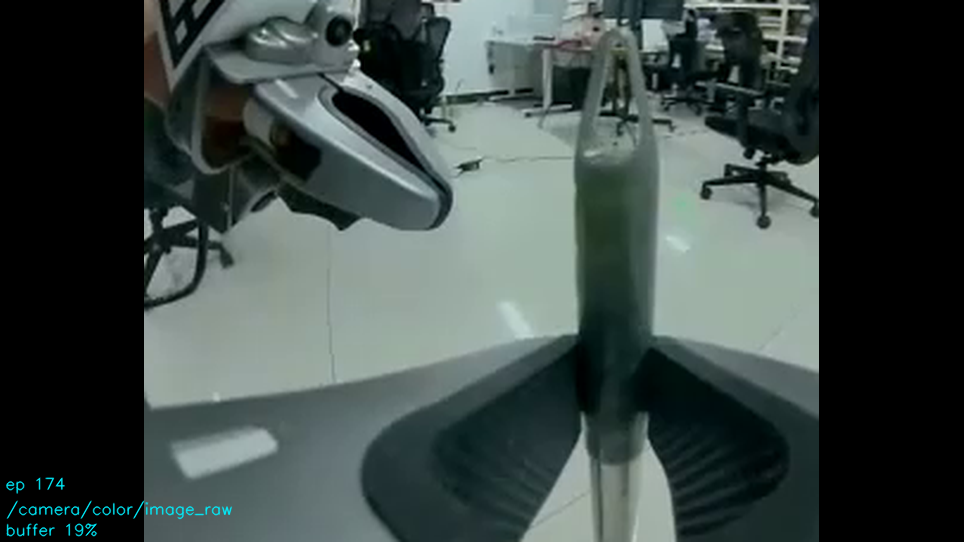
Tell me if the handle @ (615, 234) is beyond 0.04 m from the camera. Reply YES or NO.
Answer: YES
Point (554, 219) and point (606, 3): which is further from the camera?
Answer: point (606, 3)
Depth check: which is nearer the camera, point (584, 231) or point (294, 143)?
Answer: point (584, 231)
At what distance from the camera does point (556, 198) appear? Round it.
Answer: 1.8 m
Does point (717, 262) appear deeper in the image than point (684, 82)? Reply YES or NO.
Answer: NO
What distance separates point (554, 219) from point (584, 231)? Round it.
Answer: 1.6 m
